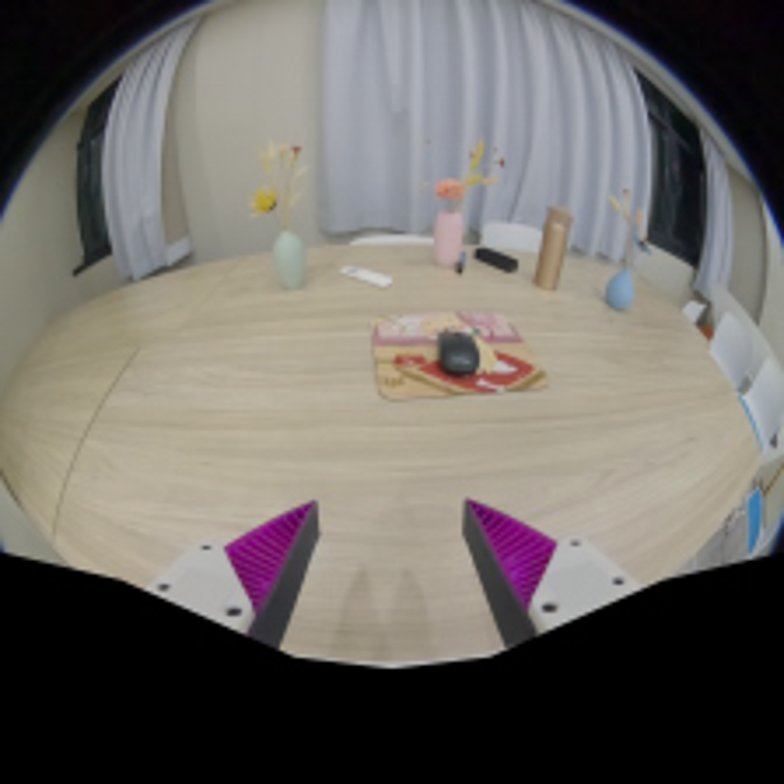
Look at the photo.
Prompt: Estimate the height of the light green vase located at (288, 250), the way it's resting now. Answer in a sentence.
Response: Its top is 129 millimetres up.

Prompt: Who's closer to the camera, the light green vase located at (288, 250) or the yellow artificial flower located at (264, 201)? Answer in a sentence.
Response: The yellow artificial flower is the nearer one.

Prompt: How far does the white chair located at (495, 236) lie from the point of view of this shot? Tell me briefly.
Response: About 1172 millimetres.

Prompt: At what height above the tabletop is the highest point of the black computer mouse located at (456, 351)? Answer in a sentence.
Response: Its top is 36 millimetres up.

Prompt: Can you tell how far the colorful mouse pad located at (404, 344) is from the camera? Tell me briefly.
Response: About 477 millimetres from the camera.

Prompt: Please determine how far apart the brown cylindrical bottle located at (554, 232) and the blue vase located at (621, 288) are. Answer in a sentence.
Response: My estimate is 235 millimetres.

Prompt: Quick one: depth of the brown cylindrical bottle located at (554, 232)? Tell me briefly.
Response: Approximately 562 millimetres.

